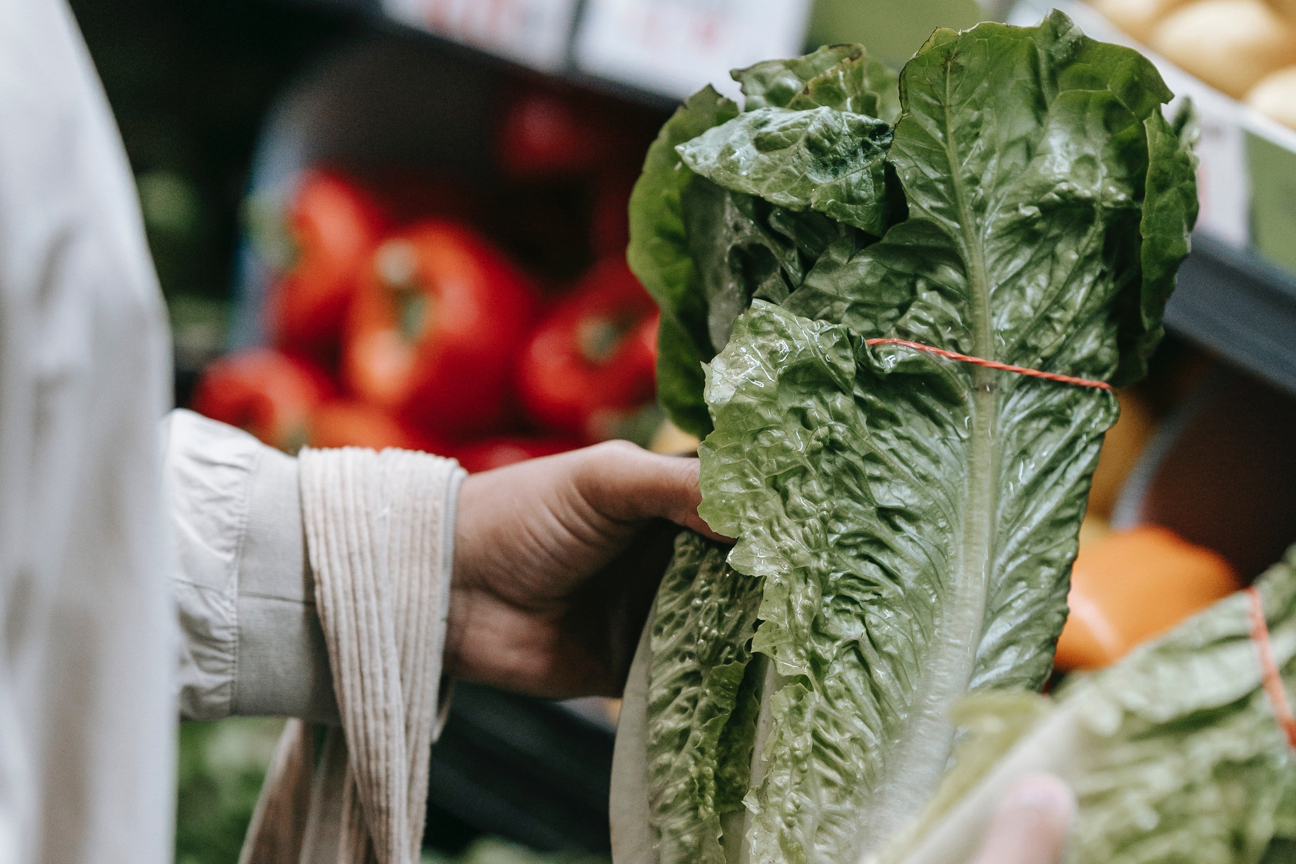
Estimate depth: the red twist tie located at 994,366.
Estimated at 37.6 inches.
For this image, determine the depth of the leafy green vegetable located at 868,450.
I'd estimate 37.8 inches.
